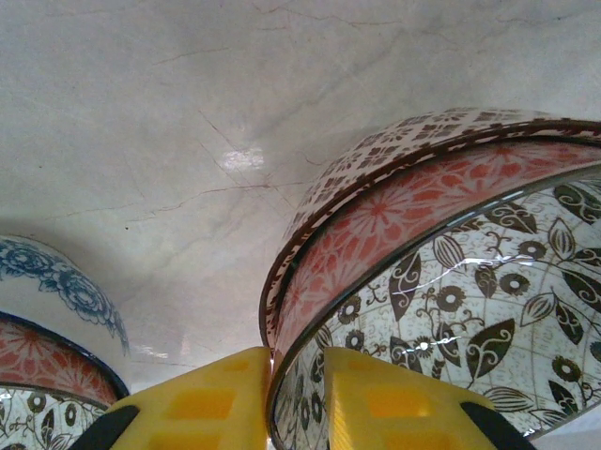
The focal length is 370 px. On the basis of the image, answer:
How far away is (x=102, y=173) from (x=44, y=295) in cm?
4.7

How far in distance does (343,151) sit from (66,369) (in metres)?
0.111

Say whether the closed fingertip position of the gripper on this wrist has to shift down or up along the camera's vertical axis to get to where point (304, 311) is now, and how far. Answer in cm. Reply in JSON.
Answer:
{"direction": "up", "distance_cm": 1.8}

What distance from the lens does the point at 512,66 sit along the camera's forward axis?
0.392 ft

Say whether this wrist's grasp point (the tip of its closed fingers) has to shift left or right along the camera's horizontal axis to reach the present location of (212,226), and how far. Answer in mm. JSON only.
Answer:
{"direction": "left", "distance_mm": 35}

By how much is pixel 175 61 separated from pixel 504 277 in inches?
5.33

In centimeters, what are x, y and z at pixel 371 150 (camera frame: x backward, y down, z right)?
(-9.5, -2.0, 2.0)

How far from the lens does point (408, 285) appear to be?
143mm

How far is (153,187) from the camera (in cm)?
13.8

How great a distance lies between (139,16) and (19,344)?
9.5 centimetres

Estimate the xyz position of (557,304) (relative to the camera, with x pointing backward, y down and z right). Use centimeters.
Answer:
(-12.6, 2.7, 9.1)

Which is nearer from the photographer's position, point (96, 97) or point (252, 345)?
point (96, 97)

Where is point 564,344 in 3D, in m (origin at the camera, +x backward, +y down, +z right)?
(-0.123, 0.040, 0.091)

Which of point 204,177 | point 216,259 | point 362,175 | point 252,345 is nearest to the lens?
point 362,175

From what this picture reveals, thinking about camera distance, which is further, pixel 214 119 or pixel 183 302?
pixel 183 302

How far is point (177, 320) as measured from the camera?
0.620 feet

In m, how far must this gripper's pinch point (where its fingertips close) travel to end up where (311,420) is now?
0.020

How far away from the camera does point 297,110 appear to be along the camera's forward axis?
12.4 centimetres

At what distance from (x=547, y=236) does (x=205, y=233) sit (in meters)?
0.127

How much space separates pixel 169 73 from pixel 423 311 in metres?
0.123

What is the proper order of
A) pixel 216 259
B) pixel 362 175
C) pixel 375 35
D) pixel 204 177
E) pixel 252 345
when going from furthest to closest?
pixel 252 345
pixel 216 259
pixel 204 177
pixel 375 35
pixel 362 175

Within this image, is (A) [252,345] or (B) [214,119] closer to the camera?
(B) [214,119]

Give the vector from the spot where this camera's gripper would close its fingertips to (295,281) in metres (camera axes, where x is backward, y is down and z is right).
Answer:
(0.004, -0.022, -0.001)

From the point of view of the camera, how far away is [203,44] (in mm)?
108

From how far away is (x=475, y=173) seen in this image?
65 millimetres

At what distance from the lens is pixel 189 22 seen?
104 mm

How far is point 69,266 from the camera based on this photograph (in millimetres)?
128
